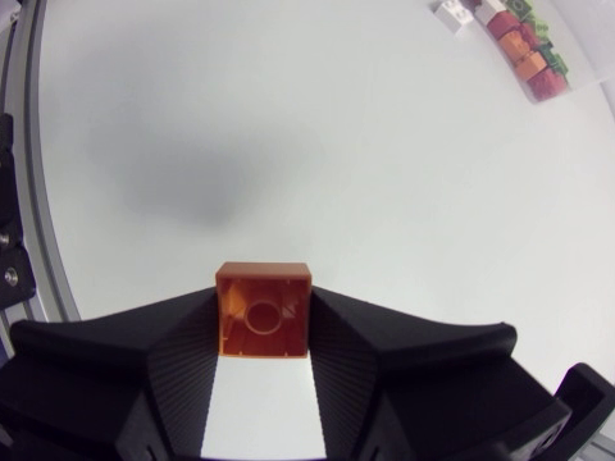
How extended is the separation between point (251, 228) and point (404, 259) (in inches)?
4.43

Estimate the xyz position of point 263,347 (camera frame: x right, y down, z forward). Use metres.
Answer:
(-0.014, 0.041, 0.095)

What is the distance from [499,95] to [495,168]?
0.284ft

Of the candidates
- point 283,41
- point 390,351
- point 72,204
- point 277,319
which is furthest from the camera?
point 283,41

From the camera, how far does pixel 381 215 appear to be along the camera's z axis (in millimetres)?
206

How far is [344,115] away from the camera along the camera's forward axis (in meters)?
0.206

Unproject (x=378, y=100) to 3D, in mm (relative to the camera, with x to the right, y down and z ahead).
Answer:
(59, -101, 211)

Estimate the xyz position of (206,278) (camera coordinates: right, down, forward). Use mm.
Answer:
(-68, 33, 189)

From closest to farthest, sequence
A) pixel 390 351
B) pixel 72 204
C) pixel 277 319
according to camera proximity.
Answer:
pixel 390 351 < pixel 277 319 < pixel 72 204

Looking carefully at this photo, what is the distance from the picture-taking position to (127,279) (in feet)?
0.592

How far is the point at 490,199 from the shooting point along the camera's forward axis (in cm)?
22.2

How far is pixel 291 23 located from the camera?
205mm

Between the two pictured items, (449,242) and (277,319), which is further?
(449,242)

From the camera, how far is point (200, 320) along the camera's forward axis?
0.072 metres

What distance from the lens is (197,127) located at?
191 millimetres

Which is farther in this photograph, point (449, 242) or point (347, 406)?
point (449, 242)

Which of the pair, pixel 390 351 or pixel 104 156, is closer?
pixel 390 351

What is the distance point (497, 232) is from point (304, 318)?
0.216 meters

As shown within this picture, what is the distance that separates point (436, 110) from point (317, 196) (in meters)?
0.132

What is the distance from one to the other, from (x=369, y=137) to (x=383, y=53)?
3.41 inches

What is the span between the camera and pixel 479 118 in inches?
8.86

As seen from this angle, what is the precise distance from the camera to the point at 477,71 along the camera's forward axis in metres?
0.229

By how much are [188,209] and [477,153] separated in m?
0.243
